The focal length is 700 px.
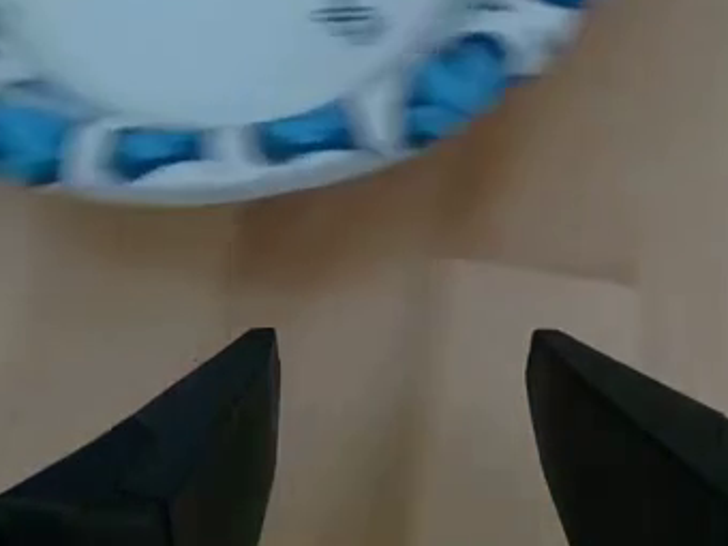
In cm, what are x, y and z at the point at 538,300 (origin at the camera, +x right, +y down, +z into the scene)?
(4.0, 0.6, 16.1)

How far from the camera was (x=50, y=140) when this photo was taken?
0.408 feet

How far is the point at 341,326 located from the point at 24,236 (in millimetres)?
80

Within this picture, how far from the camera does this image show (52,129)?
0.126m

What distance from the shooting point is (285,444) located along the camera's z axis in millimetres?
153

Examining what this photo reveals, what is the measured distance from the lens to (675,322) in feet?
0.525

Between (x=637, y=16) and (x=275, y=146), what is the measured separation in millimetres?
112

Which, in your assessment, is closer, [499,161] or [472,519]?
[472,519]

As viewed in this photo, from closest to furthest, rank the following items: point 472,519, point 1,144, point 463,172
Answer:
1. point 1,144
2. point 472,519
3. point 463,172

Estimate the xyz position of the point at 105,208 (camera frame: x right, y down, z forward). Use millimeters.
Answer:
(-63, -16, 167)

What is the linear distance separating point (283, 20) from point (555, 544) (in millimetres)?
137

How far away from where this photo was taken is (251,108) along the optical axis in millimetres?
166

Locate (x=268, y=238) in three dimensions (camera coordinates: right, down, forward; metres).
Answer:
(-0.023, -0.008, 0.165)

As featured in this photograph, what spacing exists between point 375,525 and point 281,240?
0.219 feet

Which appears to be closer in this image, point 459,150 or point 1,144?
point 1,144

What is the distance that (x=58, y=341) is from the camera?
0.519ft

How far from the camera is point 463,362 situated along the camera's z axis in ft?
0.517

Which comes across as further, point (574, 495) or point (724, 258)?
point (724, 258)

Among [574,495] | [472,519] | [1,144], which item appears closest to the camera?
[574,495]

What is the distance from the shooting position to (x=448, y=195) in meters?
0.167

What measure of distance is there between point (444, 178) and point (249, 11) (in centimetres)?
6.6

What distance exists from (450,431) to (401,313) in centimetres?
2.8

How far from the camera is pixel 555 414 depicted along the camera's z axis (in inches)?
3.73
